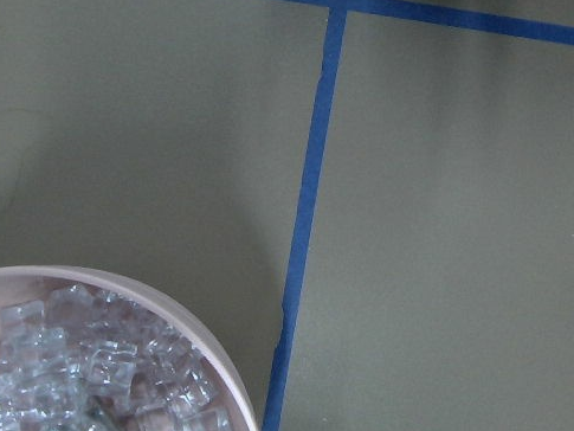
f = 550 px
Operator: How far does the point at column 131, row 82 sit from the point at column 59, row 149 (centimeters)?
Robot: Around 5.8 cm.
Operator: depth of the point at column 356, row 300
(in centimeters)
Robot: The point at column 356, row 300 sits about 32.4 cm away.
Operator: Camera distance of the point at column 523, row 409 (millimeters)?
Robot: Maybe 329 mm.
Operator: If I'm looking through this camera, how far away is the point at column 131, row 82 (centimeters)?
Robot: 31.2 cm from the camera.
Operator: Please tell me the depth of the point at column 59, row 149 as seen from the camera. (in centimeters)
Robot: Depth: 31.8 cm.
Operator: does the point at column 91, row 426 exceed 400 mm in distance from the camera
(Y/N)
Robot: N.
